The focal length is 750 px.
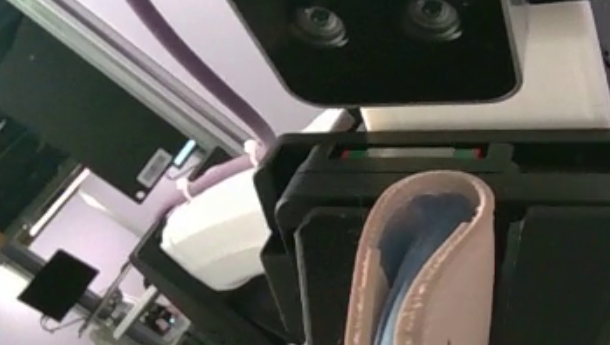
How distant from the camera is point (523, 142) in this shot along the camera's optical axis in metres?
0.148

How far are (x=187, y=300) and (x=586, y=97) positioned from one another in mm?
366

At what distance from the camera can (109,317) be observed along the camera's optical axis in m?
3.523

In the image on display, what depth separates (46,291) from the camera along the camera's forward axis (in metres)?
3.558

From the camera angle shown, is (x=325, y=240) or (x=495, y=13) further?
(x=325, y=240)

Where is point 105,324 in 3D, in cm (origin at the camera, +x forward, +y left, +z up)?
(350.0, 90.9, -70.5)

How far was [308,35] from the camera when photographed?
0.130m

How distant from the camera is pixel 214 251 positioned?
0.429 m

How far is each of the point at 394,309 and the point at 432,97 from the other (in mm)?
55

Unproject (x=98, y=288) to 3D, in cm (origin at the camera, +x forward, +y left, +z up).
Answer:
(381.0, 101.6, -58.1)

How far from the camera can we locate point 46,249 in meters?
4.002

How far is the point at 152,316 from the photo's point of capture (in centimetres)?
348.7

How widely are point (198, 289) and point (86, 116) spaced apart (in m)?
0.538

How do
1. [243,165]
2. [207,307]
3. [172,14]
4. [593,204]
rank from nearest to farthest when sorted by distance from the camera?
[593,204]
[243,165]
[207,307]
[172,14]

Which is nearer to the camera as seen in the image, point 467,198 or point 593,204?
point 467,198

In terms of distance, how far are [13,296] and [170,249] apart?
3817 millimetres

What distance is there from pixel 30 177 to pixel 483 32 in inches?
204.96

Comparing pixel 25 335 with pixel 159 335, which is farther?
pixel 25 335

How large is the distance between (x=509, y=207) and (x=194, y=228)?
311 mm

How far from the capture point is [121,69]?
0.828 metres

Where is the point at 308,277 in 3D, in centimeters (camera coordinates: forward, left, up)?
(13.7, -0.1, -1.9)

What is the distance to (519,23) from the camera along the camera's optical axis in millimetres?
122

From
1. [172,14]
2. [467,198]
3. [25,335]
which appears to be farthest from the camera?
[25,335]
